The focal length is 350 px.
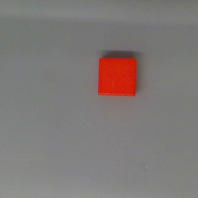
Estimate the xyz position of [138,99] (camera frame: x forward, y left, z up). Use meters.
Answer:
(0.433, -0.049, 0.000)

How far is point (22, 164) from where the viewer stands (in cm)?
44.0

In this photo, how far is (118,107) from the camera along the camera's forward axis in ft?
1.425

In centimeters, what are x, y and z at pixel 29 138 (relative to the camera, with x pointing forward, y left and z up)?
(44.1, 8.7, -5.0)

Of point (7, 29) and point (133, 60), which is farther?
point (7, 29)

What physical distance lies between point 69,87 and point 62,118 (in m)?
0.040

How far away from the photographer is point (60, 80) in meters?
0.440

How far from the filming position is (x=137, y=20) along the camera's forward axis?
17.03 inches

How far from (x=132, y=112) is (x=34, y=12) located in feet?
0.565

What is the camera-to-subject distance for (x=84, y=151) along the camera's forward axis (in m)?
0.436

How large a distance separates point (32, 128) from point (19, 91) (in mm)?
49

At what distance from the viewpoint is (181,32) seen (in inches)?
16.89

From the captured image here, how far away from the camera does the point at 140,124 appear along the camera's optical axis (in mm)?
432

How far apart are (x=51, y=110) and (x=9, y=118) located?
0.173ft

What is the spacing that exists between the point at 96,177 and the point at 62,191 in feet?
0.149

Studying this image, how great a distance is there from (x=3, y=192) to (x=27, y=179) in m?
0.033

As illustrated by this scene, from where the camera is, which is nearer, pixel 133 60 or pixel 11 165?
pixel 133 60

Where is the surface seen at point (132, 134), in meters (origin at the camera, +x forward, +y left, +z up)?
(0.432, -0.042, -0.044)

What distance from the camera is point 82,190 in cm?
43.3

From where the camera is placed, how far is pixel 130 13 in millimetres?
433
